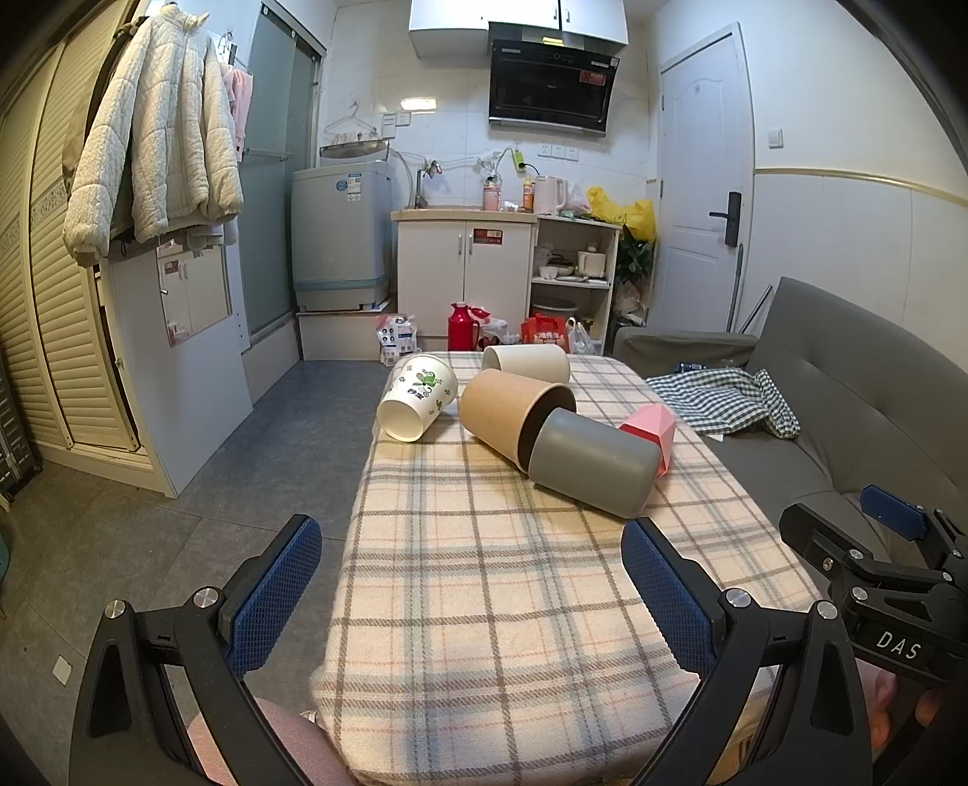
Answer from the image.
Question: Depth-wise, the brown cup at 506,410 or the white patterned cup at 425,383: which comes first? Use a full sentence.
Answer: The brown cup at 506,410 and the white patterned cup at 425,383 differ in depth, and the closer of them is the brown cup.

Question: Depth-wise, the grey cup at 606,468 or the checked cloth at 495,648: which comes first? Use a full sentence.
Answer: The grey cup at 606,468 and the checked cloth at 495,648 differ in depth, and the closer of them is the checked cloth.

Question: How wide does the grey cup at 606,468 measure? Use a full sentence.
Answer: The width across the grey cup at 606,468 works out to 6.6 centimeters.

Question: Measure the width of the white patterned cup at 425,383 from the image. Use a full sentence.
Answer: Edge to edge, the white patterned cup at 425,383 spans 6.4 centimeters.

